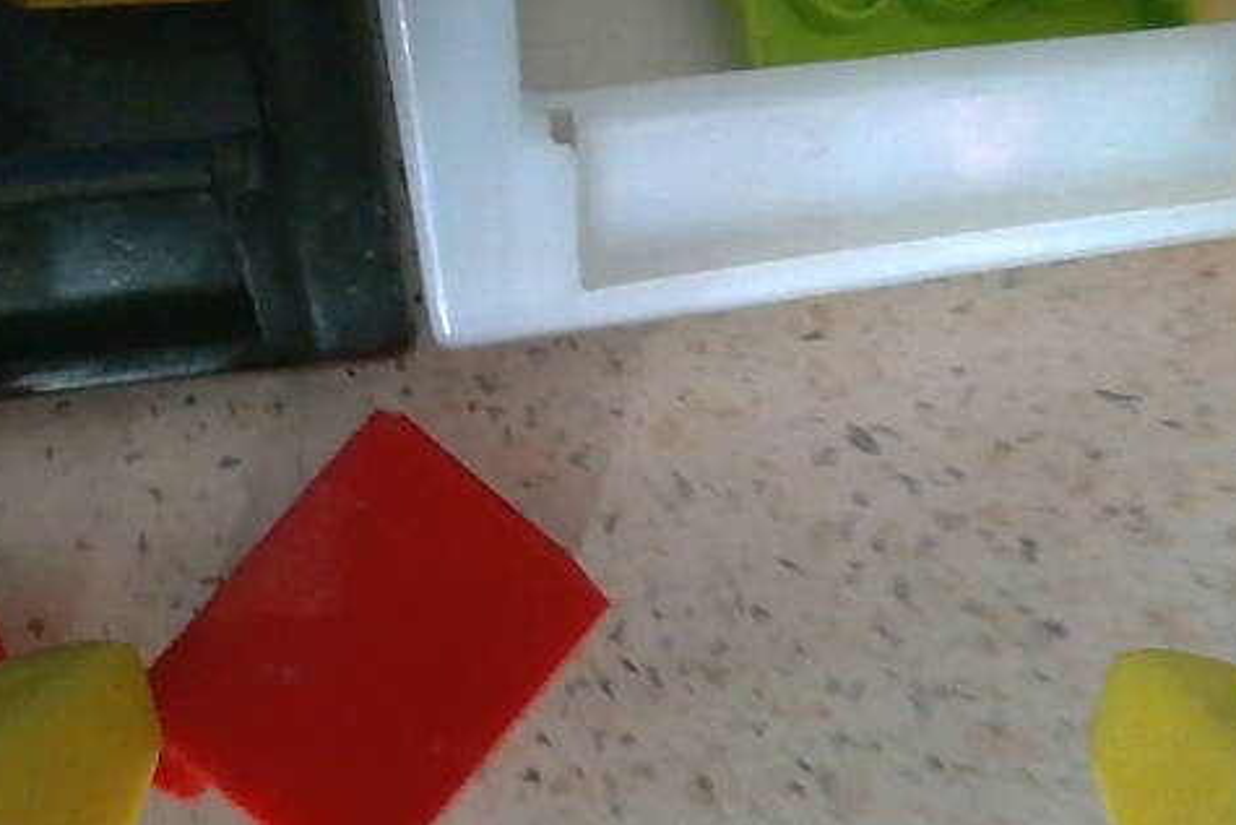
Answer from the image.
would the red lego @ (x=378, y=649) be more than 50 mm across Answer: Nope.
the depth at the red lego @ (x=378, y=649) in millimeters? Answer: 100
